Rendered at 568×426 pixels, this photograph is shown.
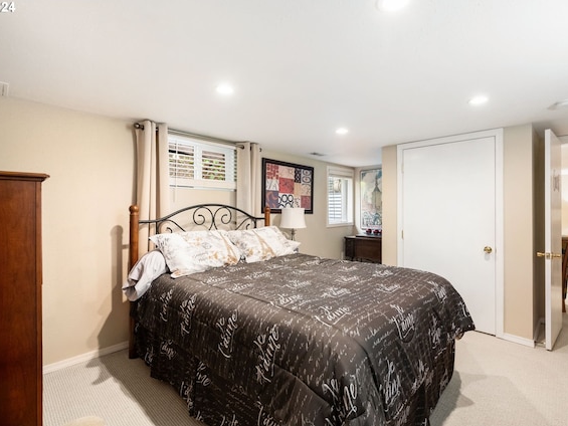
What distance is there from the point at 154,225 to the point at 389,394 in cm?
251

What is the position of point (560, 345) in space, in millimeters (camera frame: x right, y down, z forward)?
(2752, 1316, 2710)

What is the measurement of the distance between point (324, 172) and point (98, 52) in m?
3.87

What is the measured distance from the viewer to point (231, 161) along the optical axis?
3.68 meters

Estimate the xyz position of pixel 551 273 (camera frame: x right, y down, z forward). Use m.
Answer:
(2.46, 0.56, 2.51)

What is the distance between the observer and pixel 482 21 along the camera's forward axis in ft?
4.19

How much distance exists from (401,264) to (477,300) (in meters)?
0.91

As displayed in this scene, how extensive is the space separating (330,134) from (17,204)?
2.79m

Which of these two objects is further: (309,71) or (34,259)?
(309,71)

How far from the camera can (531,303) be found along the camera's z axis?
9.07ft

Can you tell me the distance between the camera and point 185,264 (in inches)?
92.8

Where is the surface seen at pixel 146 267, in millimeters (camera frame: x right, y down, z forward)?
(-1134, 454, 2349)

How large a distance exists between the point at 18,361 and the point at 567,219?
10.4m

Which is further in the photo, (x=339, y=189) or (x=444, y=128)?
(x=339, y=189)

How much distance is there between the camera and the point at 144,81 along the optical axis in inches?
77.2

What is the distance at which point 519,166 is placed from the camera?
9.27ft

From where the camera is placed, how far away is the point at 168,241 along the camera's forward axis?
8.14 ft

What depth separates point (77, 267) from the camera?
2.56m

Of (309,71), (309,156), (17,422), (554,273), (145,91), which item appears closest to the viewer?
(17,422)

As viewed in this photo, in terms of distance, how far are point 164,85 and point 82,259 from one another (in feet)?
5.68

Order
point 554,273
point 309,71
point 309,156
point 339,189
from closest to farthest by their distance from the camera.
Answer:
point 309,71, point 554,273, point 309,156, point 339,189

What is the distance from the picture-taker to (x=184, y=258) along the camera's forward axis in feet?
7.85
